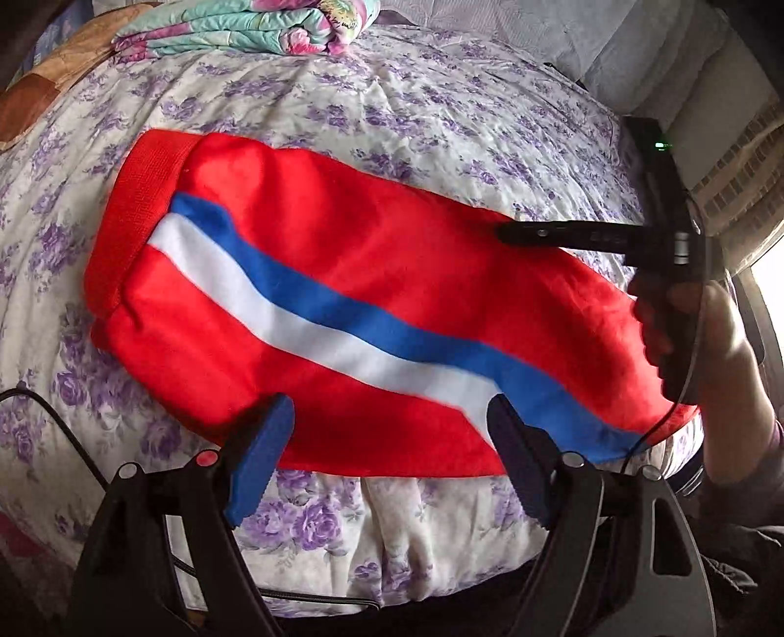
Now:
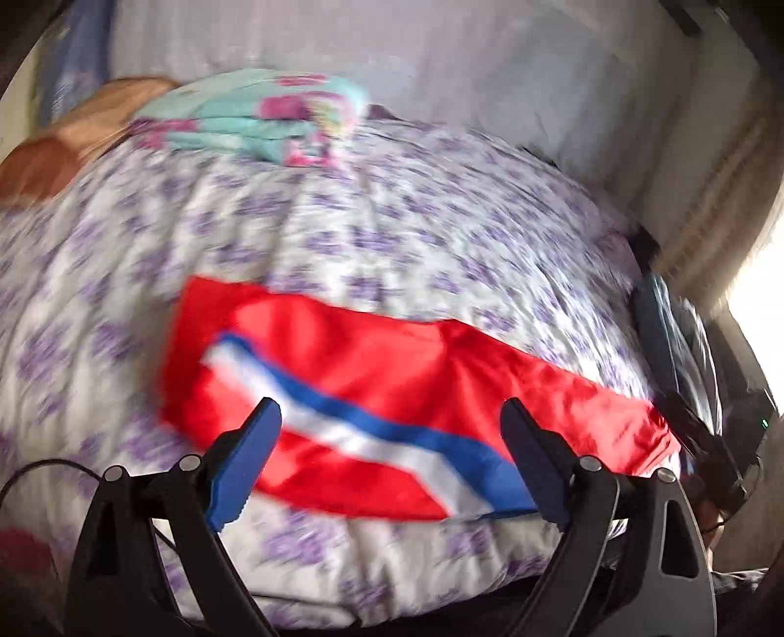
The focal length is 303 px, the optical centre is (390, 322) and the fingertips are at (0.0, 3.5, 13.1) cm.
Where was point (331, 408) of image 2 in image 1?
[338, 316]
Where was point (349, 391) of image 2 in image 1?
[364, 289]
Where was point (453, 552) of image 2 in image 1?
[504, 517]
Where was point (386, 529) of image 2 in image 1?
[417, 490]
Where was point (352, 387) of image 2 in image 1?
[369, 283]
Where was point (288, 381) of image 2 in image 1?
[275, 275]
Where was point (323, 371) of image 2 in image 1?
[326, 257]
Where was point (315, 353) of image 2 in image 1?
[315, 230]
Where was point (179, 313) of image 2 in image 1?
[117, 178]
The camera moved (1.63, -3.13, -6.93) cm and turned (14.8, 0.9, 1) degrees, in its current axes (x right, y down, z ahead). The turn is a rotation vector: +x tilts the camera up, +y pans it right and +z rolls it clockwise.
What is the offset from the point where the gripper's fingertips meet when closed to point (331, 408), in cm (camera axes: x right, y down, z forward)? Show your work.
In image 1: (338, 316)
Lens distortion: too large to triangulate
Estimated depth ≈ 20.5 cm
Right of the camera ≈ -4.1 cm
Down from the camera ≈ 6.1 cm
Offset = (right, down, depth) − fingertips = (-4.1, 6.1, 20.5) − (0.0, 3.5, 13.1) = (-4.1, 2.6, 7.4) cm
Would closing now pinch that exact spot? no
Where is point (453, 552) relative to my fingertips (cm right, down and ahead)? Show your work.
In image 1: (504, 517)
Lens distortion: too large to triangulate
Estimated depth ≈ 17.4 cm
Right of the camera ≈ 4.7 cm
Down from the camera ≈ 17.2 cm
Offset = (right, down, depth) − fingertips = (4.7, 17.2, 17.4) − (0.0, 3.5, 13.1) = (4.7, 13.7, 4.3) cm
Would closing now pinch that exact spot? no
